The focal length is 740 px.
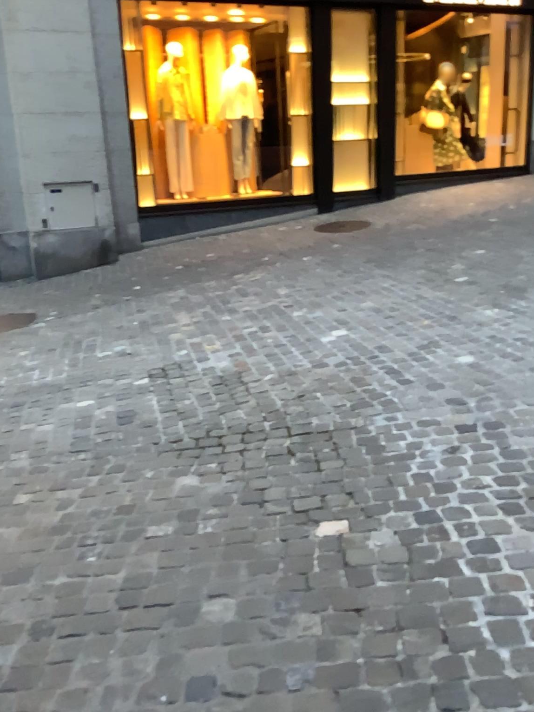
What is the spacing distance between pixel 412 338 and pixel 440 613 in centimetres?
276

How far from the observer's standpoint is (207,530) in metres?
2.61

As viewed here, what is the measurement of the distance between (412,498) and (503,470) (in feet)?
1.26

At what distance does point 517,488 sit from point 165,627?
131 centimetres

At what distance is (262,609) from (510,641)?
67 centimetres

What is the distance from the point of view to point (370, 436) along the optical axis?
325 centimetres

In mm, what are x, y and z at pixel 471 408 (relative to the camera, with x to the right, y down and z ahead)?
(947, 241, 3388)

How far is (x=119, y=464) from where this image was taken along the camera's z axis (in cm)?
333

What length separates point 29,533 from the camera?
2.76 m

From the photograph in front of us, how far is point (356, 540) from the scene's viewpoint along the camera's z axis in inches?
95.0

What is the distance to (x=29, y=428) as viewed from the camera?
13.0 feet

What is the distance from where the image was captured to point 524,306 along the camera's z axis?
484 centimetres

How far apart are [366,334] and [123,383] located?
1.58m

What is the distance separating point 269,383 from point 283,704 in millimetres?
2502

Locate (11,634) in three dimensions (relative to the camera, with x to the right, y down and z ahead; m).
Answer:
(-0.73, 0.79, 2.13)

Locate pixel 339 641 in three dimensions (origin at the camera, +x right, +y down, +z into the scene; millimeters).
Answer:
(187, 736, 1910)

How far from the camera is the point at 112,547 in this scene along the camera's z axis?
8.41 feet

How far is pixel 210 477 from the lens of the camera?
3.05m
